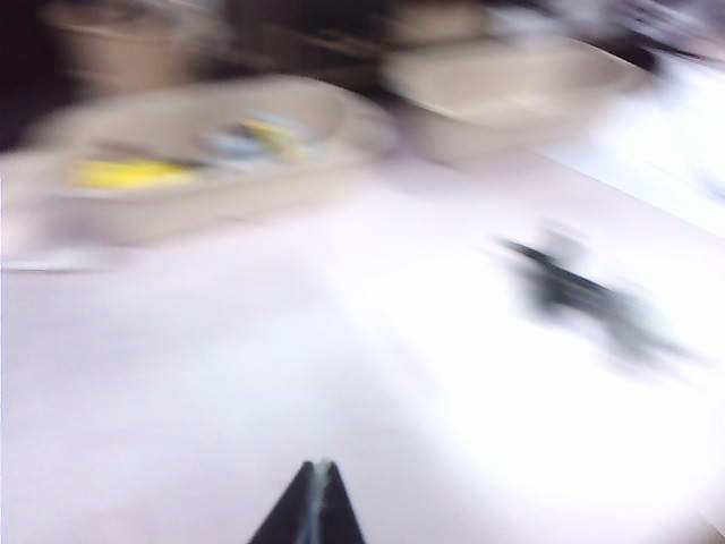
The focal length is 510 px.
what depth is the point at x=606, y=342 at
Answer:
10.0 in
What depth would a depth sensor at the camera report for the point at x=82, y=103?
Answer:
14.8 in
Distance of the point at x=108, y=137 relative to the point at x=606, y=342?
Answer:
12.4 in
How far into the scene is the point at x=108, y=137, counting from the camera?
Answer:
12.9 in
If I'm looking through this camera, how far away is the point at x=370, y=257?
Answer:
11.7 in
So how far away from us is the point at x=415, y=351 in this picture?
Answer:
9.7 in
